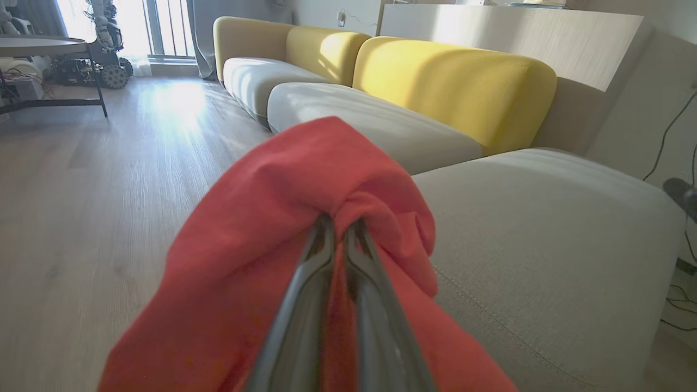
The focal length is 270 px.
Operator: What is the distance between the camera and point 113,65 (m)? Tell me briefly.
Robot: Estimated at 2.275 metres.
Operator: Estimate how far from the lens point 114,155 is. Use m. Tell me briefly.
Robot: Roughly 1.301 metres from the viewpoint.
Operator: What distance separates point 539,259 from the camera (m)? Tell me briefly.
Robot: 0.439 metres or so.
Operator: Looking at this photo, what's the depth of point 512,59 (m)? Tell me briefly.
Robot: Point 512,59 sits about 1.048 metres away.
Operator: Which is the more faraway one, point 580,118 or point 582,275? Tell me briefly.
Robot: Point 580,118 is further.
